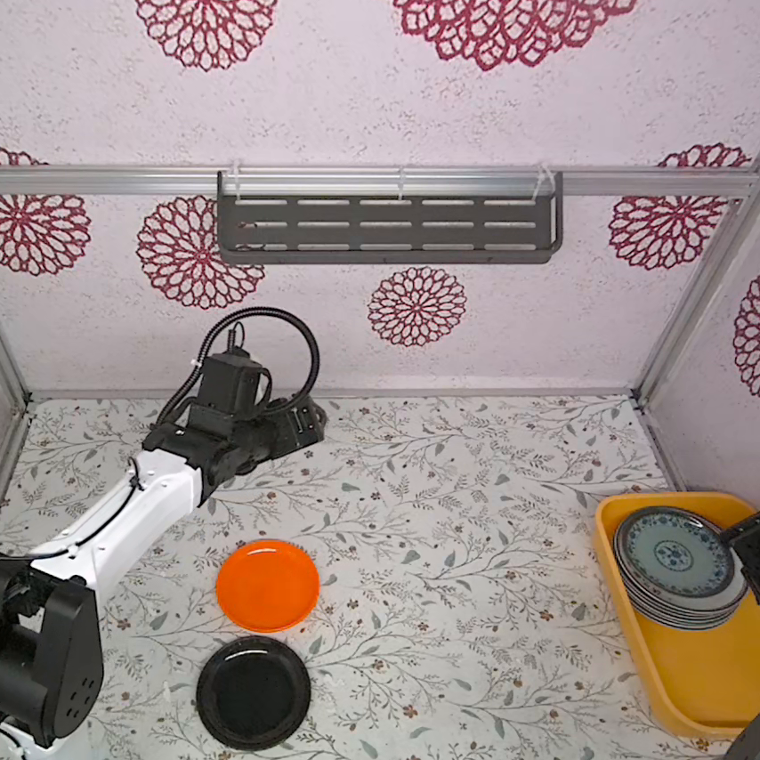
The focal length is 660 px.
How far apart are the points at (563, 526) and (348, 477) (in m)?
0.355
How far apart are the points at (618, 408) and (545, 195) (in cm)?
46.3
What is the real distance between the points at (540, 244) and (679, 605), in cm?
54.5
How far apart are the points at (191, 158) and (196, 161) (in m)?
0.007
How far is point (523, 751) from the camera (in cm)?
83.8
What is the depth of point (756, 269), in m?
0.995
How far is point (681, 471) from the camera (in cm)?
119.9
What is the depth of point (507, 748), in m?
0.843
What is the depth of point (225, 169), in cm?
93.6
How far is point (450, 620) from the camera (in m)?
0.955
